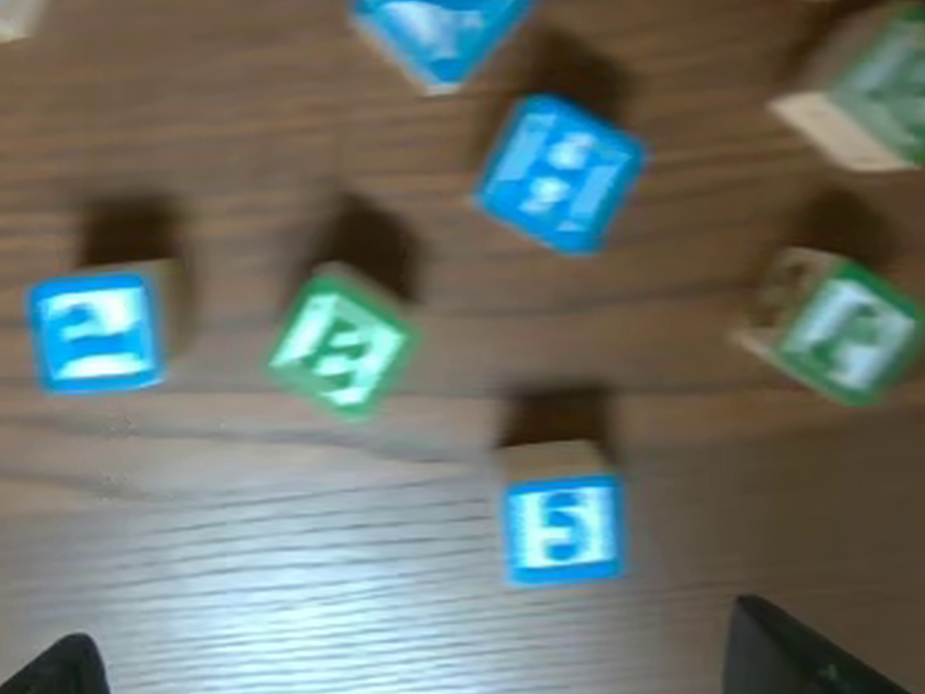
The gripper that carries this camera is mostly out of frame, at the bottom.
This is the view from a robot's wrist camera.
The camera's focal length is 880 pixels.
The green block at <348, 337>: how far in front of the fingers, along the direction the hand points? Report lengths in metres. Approximately 0.136 m
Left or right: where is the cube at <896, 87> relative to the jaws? Right
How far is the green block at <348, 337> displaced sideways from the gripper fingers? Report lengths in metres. 0.011 m left
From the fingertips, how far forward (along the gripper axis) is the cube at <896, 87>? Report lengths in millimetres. Approximately 148 mm
